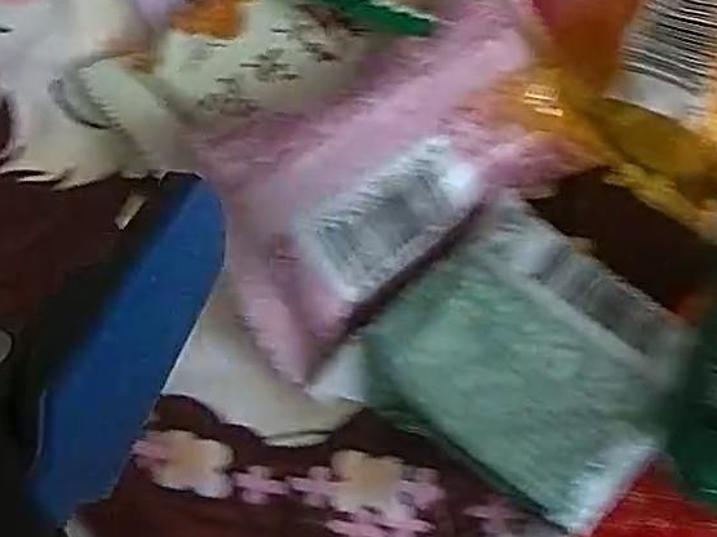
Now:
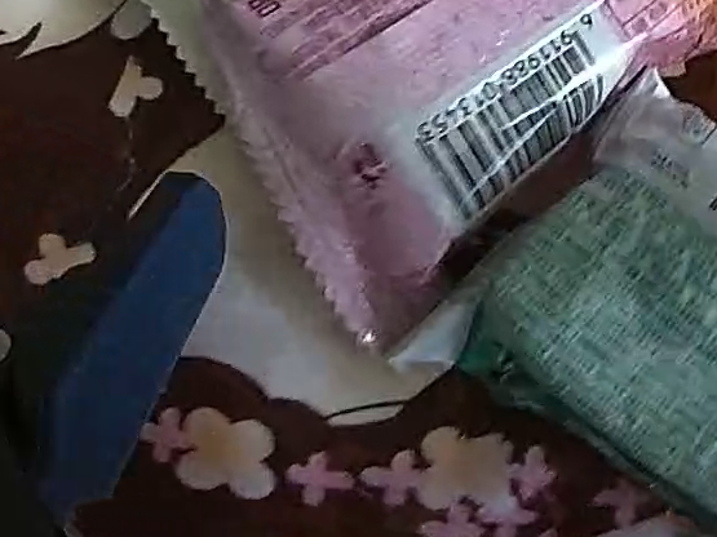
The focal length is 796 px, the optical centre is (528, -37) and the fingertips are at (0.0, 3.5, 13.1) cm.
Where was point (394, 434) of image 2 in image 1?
[316, 454]
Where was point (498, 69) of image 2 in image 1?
[365, 182]
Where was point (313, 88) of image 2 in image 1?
[247, 201]
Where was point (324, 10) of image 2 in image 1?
[253, 147]
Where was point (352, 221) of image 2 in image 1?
[277, 293]
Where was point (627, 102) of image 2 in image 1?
[486, 212]
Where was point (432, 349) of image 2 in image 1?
[340, 385]
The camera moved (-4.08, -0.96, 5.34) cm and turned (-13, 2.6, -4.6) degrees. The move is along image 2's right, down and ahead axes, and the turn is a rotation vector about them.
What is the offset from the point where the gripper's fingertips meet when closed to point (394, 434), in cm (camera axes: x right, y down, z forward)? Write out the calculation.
Same point in image 1: (316, 454)
Lens distortion: too large to triangulate
Depth by eye: about 11.8 cm
Right of the camera: about -2.3 cm
Down from the camera: about 8.1 cm
From the fingertips = (right, down, depth) - fingertips = (-2.3, 8.1, 11.8) - (0.0, 3.5, 13.1) = (-2.3, 4.6, -1.3) cm
Between the fingers? no
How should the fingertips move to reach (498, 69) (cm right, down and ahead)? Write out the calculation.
Same point in image 1: (365, 182)
Lens distortion: small
Without the rotation = (365, 182) rotated by (13, -2.6, 4.6) degrees = (323, -17)
Shift in x = 323 - 498 = -175 px
Pixels from centre = 323 - 528 = -205 px
Depth = (focal length * move right - pixels from centre * move ahead) / shift = (796 * (-4.08) - (-205) * 5.34) / (-175) = (-3247.68 - (-1094.7)) / (-175) = -2152.98 / (-175) = 12.3 cm
Right of the camera = (x - centre x) * depth / focal length = (498 - 528) * 12.3 / 796 = -0.5 cm
Down from the camera = (y - centre y) * depth / focal length = (69 - (-37)) * 12.3 / 796 = 1.6 cm
From the fingertips = (right, down, depth) - fingertips = (-0.5, 1.6, 12.3) - (0.0, 3.5, 13.1) = (-0.5, -1.9, -0.8) cm
Between the fingers? no
